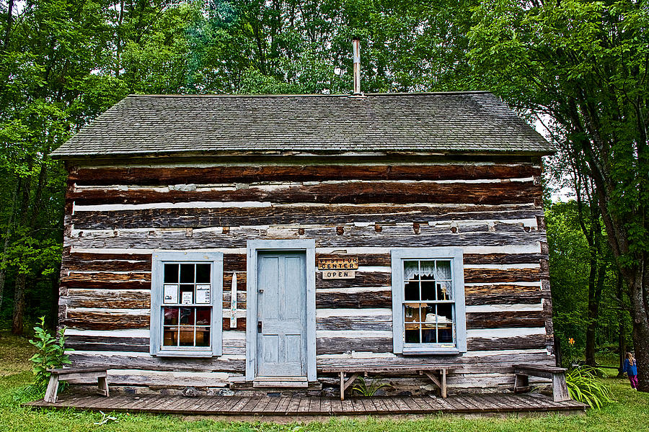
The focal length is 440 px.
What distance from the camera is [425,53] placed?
17.6m

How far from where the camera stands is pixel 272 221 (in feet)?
25.0

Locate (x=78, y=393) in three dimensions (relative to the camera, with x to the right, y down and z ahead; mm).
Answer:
(-4118, 2972, 7297)

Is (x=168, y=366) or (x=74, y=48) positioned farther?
(x=74, y=48)

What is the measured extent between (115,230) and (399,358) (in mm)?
5413

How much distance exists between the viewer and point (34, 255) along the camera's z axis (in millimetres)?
15492

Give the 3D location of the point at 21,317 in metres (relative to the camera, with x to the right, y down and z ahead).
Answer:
(-11.13, 3.73, 16.06)

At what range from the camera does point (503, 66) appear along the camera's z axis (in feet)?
36.8

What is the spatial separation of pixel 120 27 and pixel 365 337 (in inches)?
670

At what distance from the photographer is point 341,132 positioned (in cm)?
841

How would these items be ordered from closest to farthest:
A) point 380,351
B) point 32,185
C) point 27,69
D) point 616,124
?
point 380,351 < point 616,124 < point 27,69 < point 32,185

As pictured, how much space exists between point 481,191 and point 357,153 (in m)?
2.31

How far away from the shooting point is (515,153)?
7684mm

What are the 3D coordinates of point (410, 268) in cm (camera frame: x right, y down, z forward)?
(150, 92, 757)

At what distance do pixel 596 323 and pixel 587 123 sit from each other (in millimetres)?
9185

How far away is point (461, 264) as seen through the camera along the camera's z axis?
295 inches

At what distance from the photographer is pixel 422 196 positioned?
7711mm

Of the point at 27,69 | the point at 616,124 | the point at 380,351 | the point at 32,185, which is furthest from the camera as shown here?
the point at 32,185

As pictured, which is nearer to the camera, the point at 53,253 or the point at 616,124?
the point at 616,124

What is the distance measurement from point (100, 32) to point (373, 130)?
14135 millimetres

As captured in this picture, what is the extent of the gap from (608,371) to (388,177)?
17.7 metres

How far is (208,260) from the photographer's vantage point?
7.51 meters

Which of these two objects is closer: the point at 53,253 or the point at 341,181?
the point at 341,181
